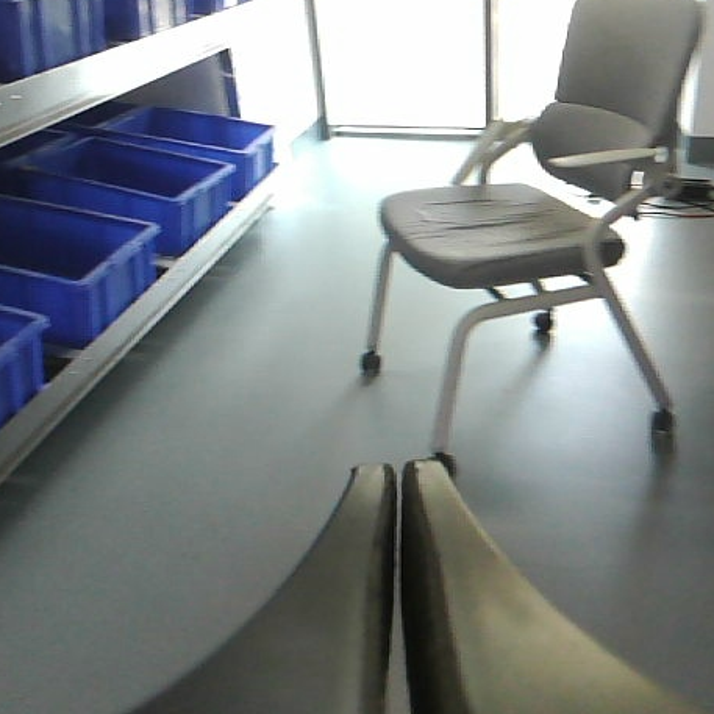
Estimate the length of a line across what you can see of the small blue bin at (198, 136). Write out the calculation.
Physical size ≈ 45.9 cm
Edges: (141, 107), (268, 171)
Size in pixels = √((268 − 141)² + (171 − 107)²) = 142 px
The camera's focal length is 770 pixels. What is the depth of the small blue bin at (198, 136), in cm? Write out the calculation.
Depth = focal length × physical size / size in pixels = 770 × 45.9 / 142 = 248.9 cm
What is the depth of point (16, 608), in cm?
133.3
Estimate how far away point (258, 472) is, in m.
1.63
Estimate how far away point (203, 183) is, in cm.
217.2
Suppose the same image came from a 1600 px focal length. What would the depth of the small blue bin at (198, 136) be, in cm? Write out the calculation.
Depth = focal length × physical size / size in pixels = 1600 × 45.9 / 142 = 517.2 cm
